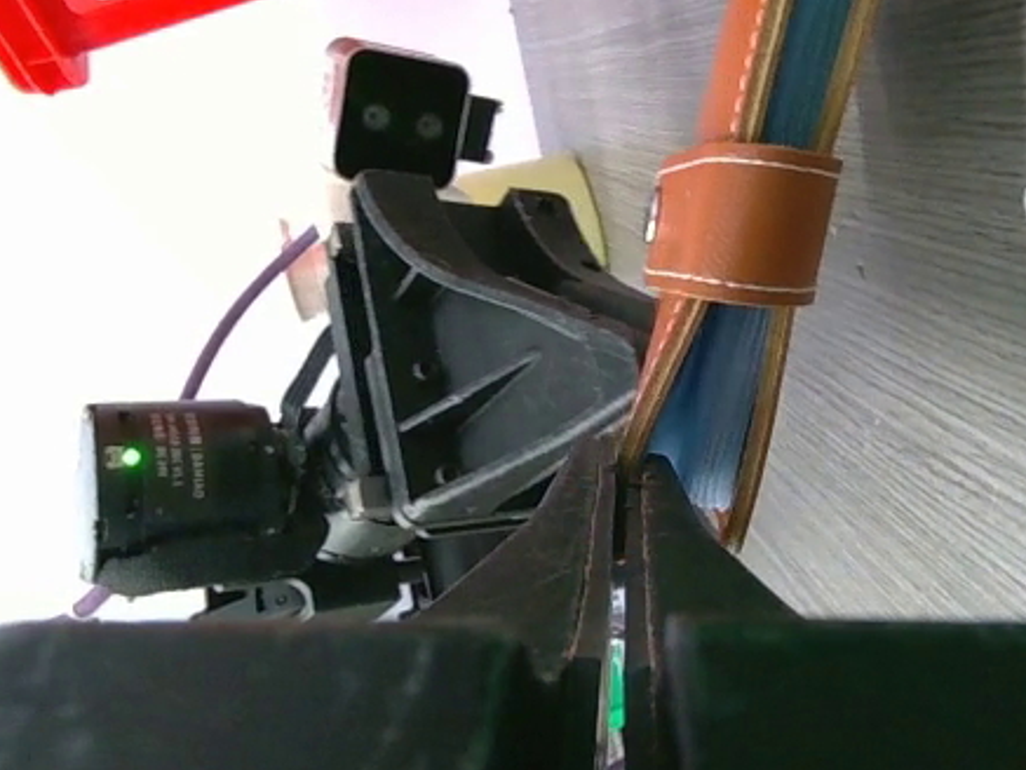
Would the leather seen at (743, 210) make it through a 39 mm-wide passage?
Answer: Yes.
